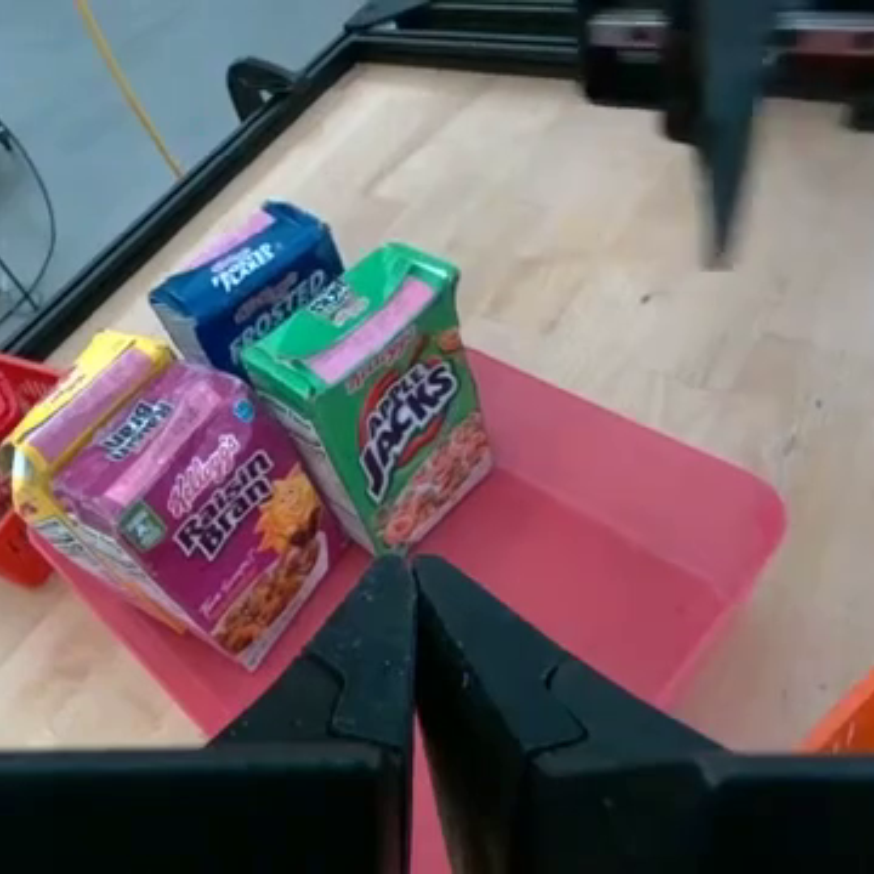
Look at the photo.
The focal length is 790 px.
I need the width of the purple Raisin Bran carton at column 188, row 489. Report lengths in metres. My estimate is 0.076 m.
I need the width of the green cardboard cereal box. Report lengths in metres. My estimate is 0.076 m.
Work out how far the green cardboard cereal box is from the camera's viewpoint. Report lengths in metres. Roughly 0.279 m from the viewpoint.
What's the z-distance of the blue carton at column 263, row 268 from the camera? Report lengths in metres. Roughly 0.335 m from the viewpoint.
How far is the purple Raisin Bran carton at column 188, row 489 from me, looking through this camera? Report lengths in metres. Looks like 0.274 m.
